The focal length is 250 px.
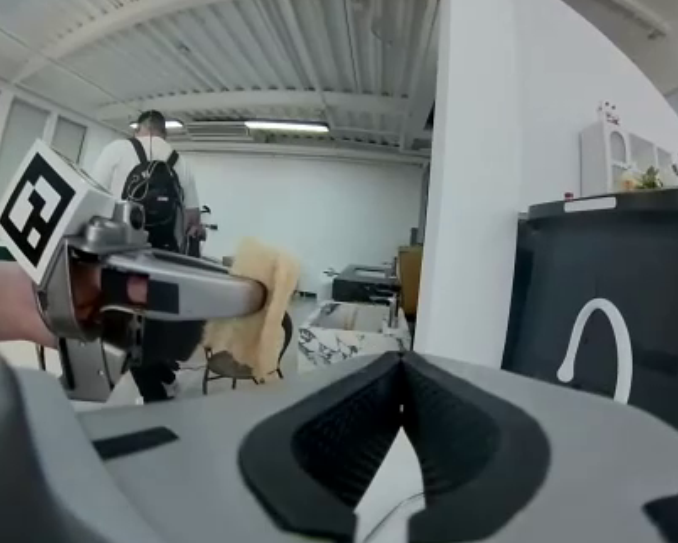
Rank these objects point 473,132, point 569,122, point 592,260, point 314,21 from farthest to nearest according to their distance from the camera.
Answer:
1. point 314,21
2. point 569,122
3. point 473,132
4. point 592,260

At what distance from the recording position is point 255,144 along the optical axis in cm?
412.5

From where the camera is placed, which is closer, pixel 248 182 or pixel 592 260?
pixel 592 260

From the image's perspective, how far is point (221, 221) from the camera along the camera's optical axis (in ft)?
15.082

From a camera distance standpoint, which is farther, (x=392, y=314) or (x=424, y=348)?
(x=392, y=314)

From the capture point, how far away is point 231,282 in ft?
0.557

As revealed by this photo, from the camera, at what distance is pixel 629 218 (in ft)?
0.923

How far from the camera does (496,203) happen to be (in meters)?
0.599

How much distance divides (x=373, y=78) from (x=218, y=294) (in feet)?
9.826

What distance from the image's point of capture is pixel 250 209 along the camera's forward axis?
4.482 metres

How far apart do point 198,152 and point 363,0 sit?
171.09 inches

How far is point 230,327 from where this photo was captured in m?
0.187

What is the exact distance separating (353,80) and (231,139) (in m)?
2.673

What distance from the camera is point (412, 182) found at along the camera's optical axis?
393.9 cm

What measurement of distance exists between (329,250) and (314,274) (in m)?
0.488

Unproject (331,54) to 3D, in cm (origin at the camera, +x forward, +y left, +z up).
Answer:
(198.1, 19.0, 209.4)

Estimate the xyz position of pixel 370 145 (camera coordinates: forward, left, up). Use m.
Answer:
(3.889, -0.460, 2.096)

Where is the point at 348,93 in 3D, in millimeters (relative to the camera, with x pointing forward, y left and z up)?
(2588, -19, 2100)

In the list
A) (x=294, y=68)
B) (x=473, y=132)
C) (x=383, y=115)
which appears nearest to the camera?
(x=473, y=132)

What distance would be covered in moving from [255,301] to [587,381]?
2.230ft

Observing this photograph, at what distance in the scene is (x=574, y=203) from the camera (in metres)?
0.386

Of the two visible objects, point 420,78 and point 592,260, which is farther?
point 420,78

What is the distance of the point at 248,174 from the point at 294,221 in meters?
1.225
